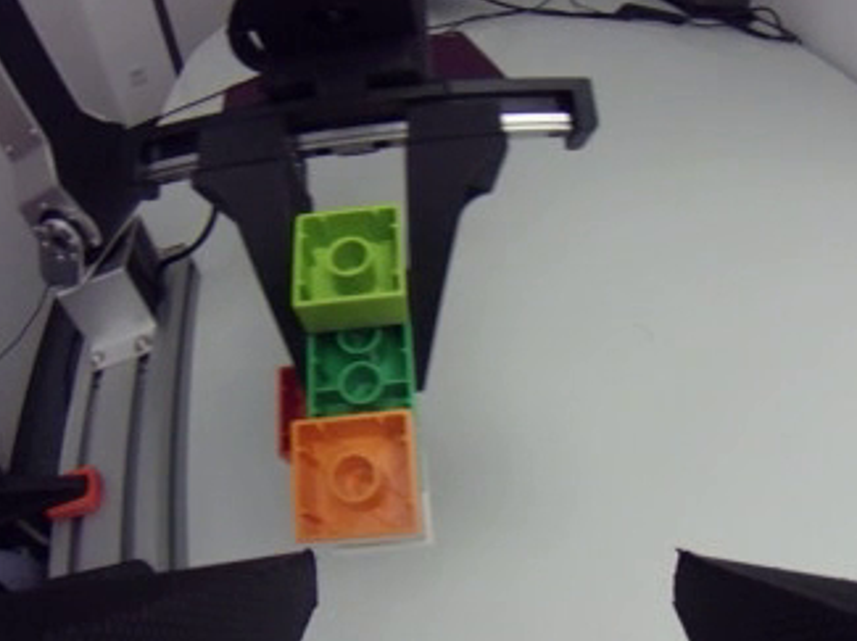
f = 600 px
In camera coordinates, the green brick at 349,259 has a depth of seventeen centimetres.
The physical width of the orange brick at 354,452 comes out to three centimetres.
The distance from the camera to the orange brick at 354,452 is fifteen centimetres.
